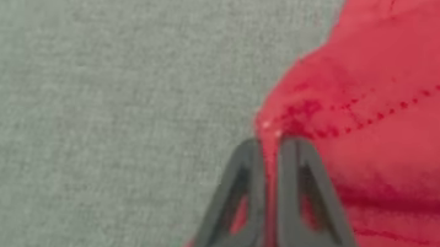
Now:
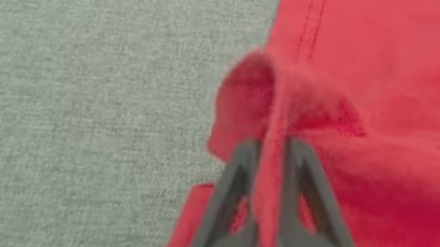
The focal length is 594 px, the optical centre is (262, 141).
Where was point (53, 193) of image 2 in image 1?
[114, 192]
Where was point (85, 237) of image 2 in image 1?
[146, 240]
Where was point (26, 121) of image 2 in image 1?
[87, 113]
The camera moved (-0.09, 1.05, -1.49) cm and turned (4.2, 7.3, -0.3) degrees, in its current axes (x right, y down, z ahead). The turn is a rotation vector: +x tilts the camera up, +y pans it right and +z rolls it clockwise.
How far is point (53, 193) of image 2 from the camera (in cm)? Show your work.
In image 1: (114, 192)
Lens distortion: small
Without the rotation = (114, 192) rotated by (-4.2, -7.3, 0.3) degrees = (28, 238)
Parallax in y = 238 - 193 = 45 px
Pixels from centre = 238 - 141 = 97 px
Depth = (focal length × move down - pixels from centre × move ahead) / parallax = (594 × 1.05 - 97 × (-1.49)) / 45 = (623.7 - (-144.53)) / 45 = 768.23 / 45 = 17.1 cm
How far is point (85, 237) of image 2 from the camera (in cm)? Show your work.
In image 1: (146, 240)
Lens distortion: small
Without the rotation = (146, 240) rotated by (-4.2, -7.3, 0.3) degrees = (62, 289)
Parallax in y = 289 - 237 = 52 px
Pixels from centre = 289 - 141 = 148 px
Depth = (focal length × move down - pixels from centre × move ahead) / parallax = (594 × 1.05 - 148 × (-1.49)) / 52 = (623.7 - (-220.52)) / 52 = 844.22 / 52 = 16.2 cm
